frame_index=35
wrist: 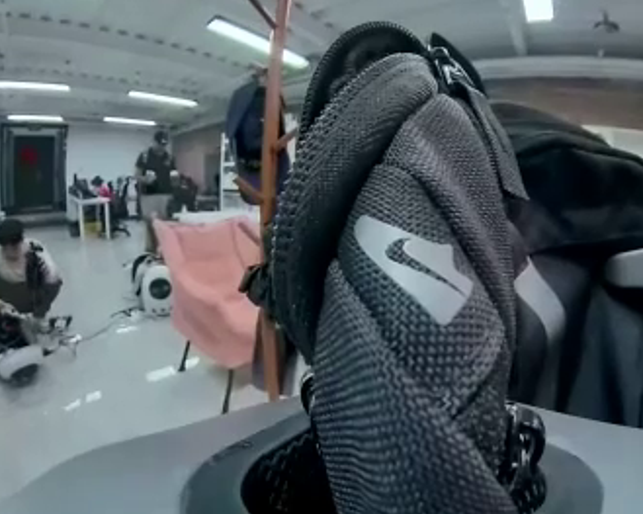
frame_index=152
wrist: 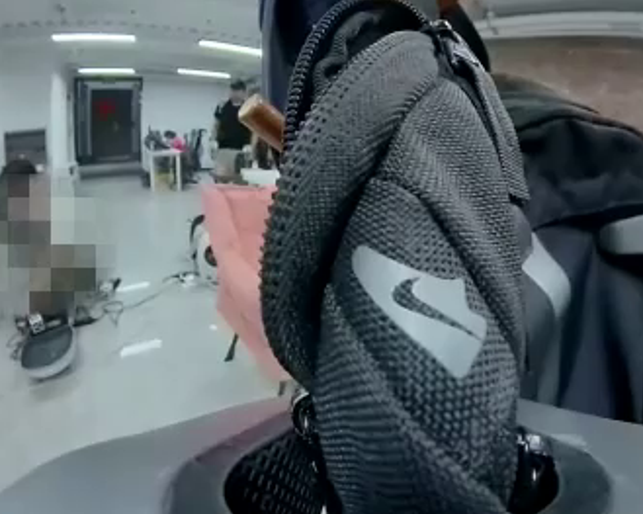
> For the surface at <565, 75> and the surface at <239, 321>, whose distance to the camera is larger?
The surface at <565, 75>, I'd say.
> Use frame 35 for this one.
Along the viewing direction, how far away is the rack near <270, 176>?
Depth: 0.63m.
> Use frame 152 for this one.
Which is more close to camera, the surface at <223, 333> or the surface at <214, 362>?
the surface at <214, 362>
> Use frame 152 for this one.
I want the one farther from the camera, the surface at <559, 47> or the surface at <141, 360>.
I'd go with the surface at <559, 47>.
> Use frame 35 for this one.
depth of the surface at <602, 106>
It's about 1.96m away.
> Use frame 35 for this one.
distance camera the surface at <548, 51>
The surface at <548, 51> sits about 2.19m away.
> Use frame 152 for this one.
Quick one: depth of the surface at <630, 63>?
Close to 1.46m.
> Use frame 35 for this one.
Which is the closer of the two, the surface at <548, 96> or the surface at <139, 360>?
Pretty sure it's the surface at <139, 360>.
